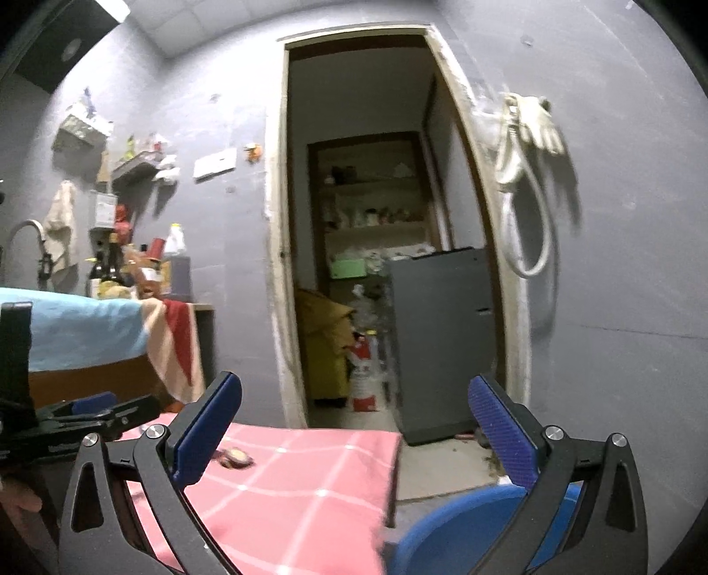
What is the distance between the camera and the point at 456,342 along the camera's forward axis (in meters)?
1.091

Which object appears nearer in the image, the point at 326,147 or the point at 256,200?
the point at 256,200

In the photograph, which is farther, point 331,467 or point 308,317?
point 308,317

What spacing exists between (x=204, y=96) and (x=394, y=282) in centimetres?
122.1

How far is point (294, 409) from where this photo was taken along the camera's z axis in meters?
0.777

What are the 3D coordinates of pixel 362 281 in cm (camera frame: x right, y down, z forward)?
(7.3, -9.0, 181.3)

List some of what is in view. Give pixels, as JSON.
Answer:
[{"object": "smooth blue plastic basin", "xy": [447, 526]}]

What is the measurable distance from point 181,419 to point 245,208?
0.845 m

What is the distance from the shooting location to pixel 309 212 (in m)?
2.044

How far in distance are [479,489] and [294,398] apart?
728mm

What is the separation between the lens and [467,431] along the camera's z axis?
1076 mm

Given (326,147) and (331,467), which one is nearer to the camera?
(331,467)

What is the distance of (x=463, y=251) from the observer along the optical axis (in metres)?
1.113

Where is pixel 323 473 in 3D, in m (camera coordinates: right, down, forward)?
(-0.031, 0.201, 0.258)

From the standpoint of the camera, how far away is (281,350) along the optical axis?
783mm

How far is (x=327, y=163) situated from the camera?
2.121m

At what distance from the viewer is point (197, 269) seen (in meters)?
0.806

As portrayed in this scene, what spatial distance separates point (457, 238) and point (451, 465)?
135.7 centimetres
